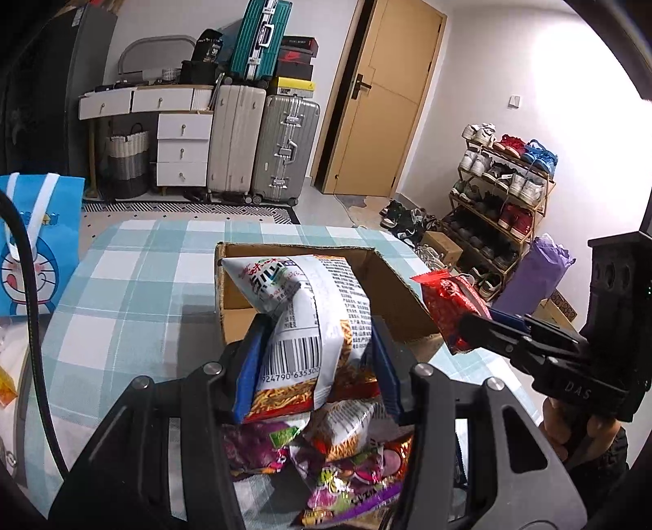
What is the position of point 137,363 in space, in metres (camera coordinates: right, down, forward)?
(-0.243, 0.147, 0.246)

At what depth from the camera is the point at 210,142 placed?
1.648 metres

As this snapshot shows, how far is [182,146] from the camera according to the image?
1589 mm

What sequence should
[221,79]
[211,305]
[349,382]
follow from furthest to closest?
[221,79] > [211,305] > [349,382]

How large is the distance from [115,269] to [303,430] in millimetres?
434

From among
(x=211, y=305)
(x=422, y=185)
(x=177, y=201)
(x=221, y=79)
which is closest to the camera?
(x=211, y=305)

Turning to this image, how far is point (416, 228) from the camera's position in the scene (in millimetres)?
2213

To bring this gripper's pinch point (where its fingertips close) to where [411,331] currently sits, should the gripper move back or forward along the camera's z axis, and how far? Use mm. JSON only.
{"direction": "forward", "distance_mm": 188}

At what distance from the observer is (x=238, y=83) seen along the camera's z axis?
149.3 centimetres

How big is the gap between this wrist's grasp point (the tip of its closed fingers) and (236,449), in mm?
162

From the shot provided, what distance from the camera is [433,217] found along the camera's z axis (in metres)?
2.419

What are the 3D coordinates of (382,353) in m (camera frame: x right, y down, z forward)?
(0.024, 0.038, 0.089)

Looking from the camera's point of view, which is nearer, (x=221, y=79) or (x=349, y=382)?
(x=349, y=382)

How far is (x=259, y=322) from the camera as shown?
0.105 m

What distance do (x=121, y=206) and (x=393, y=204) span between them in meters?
2.593

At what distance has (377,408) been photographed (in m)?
0.198

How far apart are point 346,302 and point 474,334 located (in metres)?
0.126

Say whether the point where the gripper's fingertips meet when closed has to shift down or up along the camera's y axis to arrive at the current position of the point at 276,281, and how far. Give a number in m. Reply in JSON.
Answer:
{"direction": "up", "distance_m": 0.023}

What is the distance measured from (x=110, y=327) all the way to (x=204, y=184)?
1824mm

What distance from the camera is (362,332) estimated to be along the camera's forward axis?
10.1 cm

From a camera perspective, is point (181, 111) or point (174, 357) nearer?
point (174, 357)

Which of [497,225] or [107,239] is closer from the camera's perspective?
[107,239]

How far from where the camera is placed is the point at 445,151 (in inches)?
90.65

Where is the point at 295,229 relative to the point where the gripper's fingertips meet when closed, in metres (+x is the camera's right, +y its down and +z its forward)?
(-0.060, -0.101, 0.520)

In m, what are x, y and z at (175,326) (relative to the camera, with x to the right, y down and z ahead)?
(-0.214, 0.107, 0.318)

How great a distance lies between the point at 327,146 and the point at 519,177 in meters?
1.861

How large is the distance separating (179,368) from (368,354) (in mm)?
284
